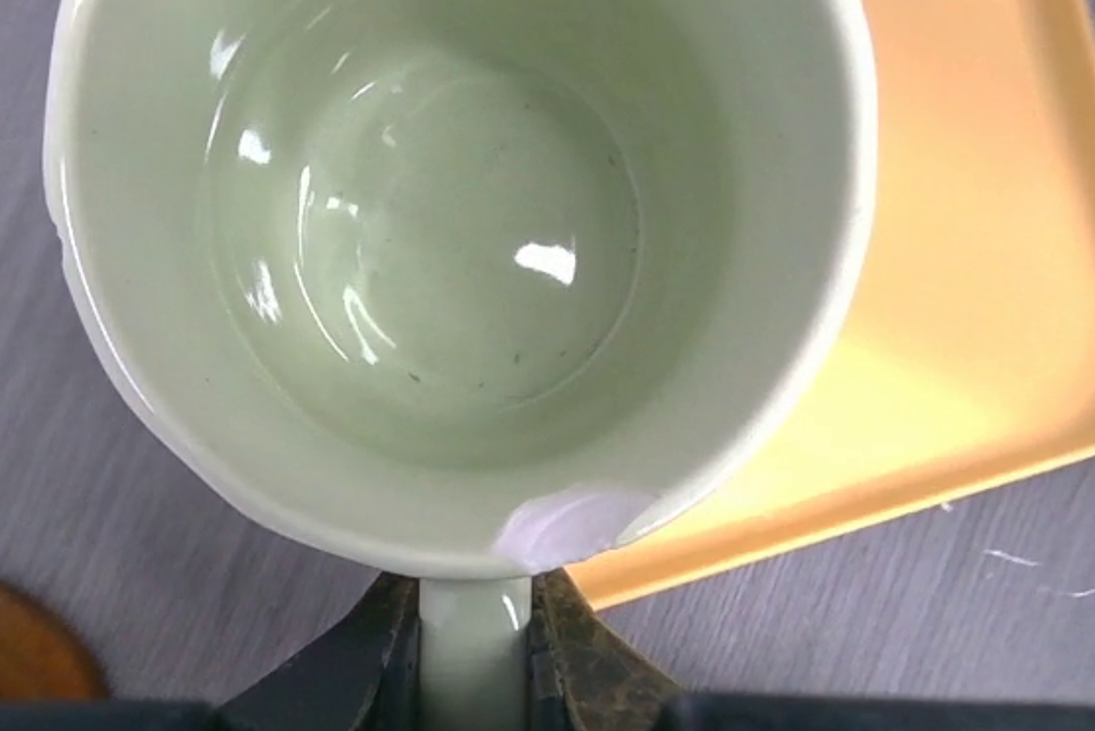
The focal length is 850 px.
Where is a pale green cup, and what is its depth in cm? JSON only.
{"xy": [463, 215], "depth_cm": 16.4}
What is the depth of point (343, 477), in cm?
11.1
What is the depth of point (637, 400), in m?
0.120
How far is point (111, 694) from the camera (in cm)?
21.6
